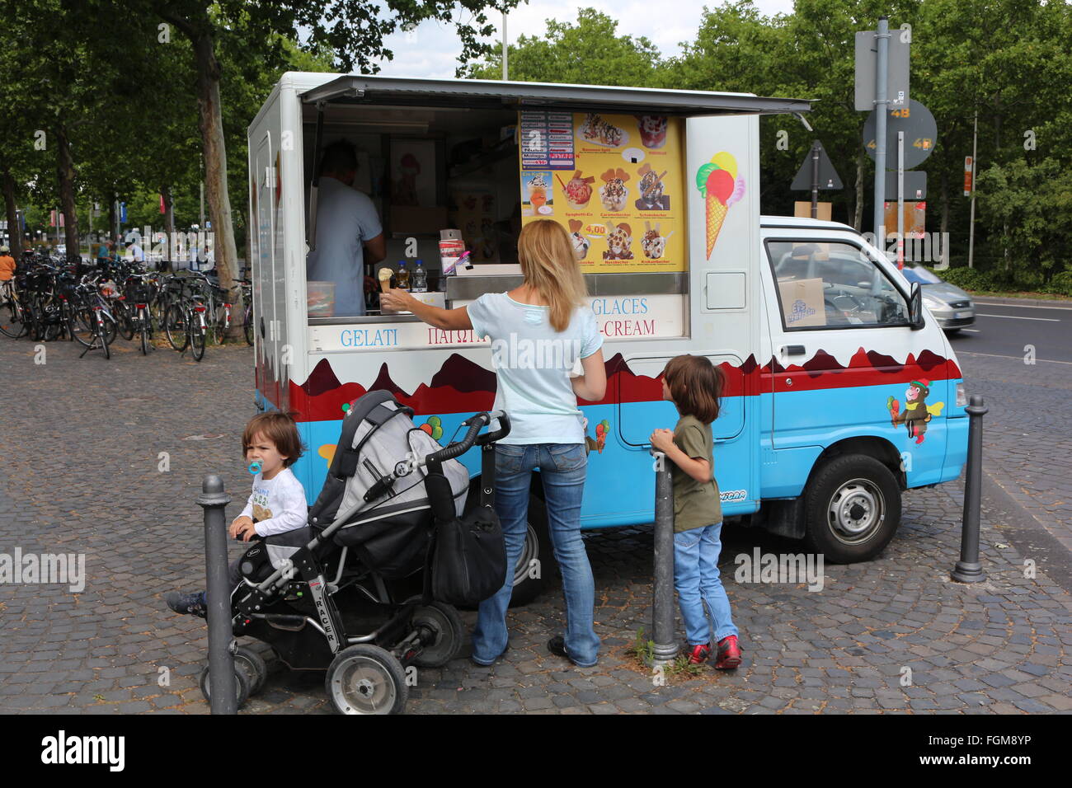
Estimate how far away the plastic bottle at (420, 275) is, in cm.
538.3
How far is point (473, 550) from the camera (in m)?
3.822
